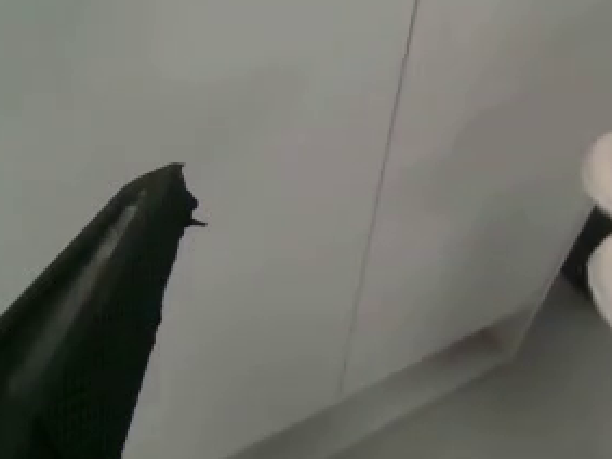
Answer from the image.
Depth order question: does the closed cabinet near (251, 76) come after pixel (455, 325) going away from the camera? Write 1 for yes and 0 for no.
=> 0
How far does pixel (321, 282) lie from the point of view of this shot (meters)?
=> About 0.464 m.
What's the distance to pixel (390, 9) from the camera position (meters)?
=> About 0.357 m.
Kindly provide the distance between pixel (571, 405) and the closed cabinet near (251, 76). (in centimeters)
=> About 72.1 cm.
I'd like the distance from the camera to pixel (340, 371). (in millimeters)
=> About 554 mm.
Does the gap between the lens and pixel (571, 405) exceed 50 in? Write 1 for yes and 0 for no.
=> 0
